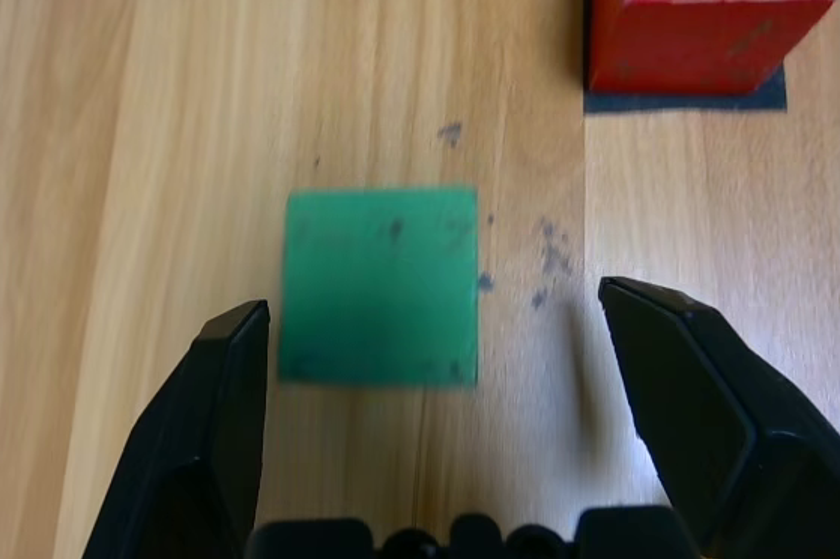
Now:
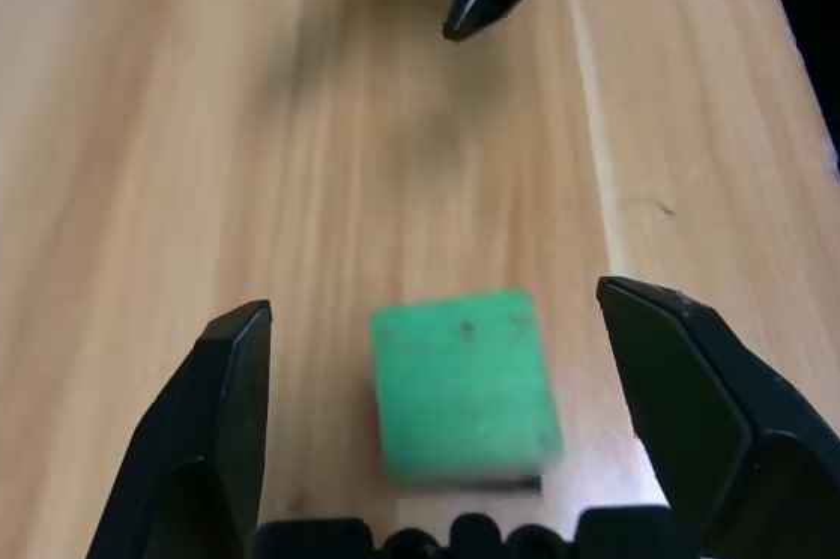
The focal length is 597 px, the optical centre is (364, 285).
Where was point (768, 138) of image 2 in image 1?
out of view
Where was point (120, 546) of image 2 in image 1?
on the gripper
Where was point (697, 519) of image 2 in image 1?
on the gripper
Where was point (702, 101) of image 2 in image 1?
out of view
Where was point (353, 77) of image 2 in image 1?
out of view
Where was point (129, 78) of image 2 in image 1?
out of view
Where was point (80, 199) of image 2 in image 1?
out of view
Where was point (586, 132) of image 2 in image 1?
out of view
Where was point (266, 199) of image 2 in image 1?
out of view
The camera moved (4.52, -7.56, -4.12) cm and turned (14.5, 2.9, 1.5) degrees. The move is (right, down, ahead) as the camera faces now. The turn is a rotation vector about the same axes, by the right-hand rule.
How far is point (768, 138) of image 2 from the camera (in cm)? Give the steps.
Match in image 1: out of view, so can't triangulate
Depth by eye ≈ 23.7 cm
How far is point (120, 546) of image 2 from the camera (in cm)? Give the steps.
Match in image 1: it moves with the camera, so can't triangulate
Depth by eye ≈ 6.6 cm
